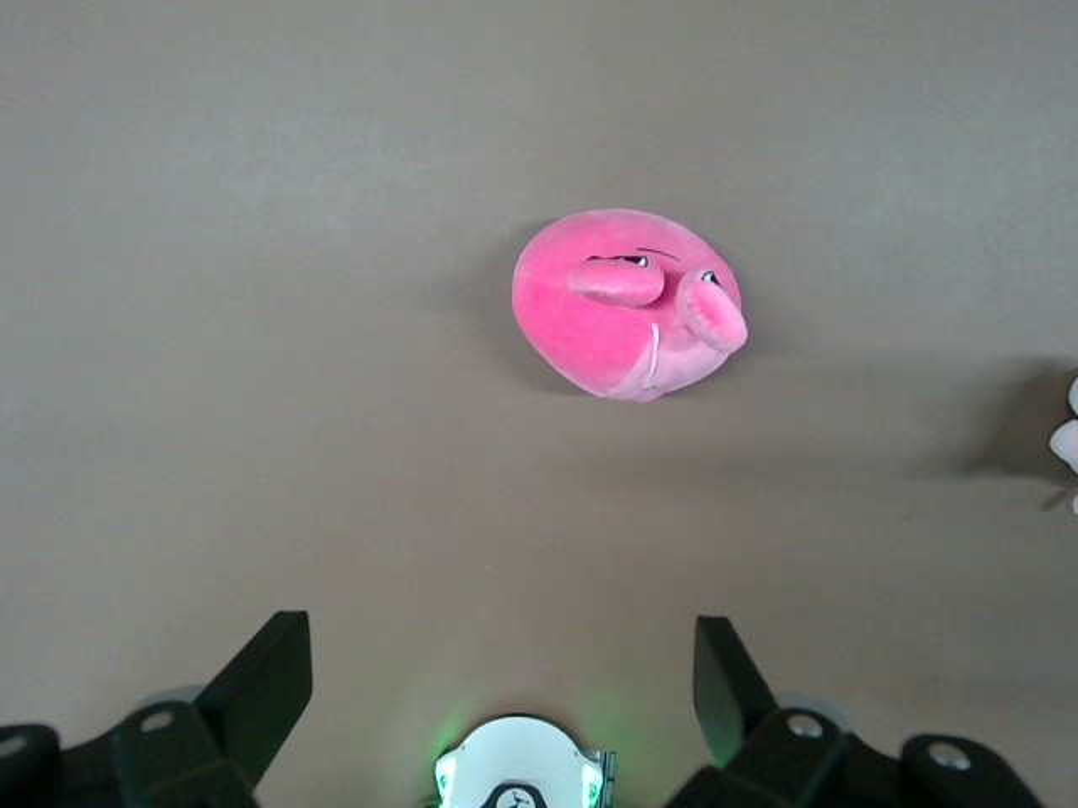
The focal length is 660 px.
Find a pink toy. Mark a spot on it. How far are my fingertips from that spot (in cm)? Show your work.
Where the fingertips would meet: at (503, 657), depth ≈ 16.4 cm
Pink toy: at (627, 302), depth ≈ 42.1 cm
Ahead = object depth - fingertip depth = 42.1 - 16.4 = 25.7 cm
Right of the fingertips ≈ 6.4 cm
Down from the fingertips ≈ -13.2 cm
Distance = sqrt(ahead^2 + right^2 + down^2) = sqrt(25.7^2 + 6.4^2 + (-13.2)^2) = 29.6 cm
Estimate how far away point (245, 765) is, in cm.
12.4
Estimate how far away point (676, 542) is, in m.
0.644
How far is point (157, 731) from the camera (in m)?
0.102
